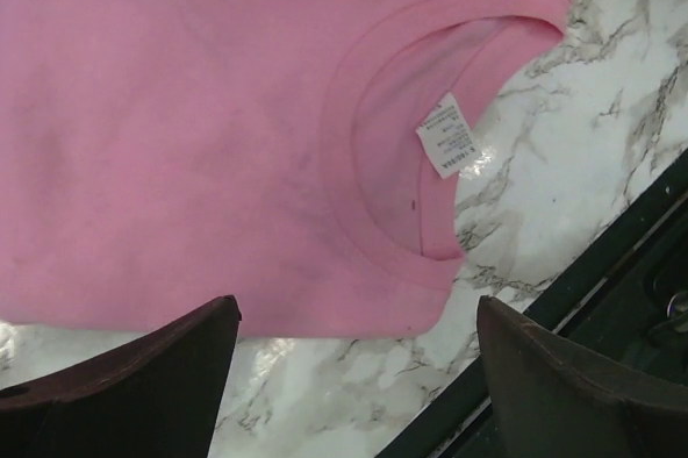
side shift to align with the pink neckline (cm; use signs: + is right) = +4
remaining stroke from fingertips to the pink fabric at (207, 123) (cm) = 11
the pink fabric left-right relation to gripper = left
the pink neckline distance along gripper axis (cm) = 19
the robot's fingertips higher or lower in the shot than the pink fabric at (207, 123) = lower
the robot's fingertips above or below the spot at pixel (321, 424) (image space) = above
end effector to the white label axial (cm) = 14
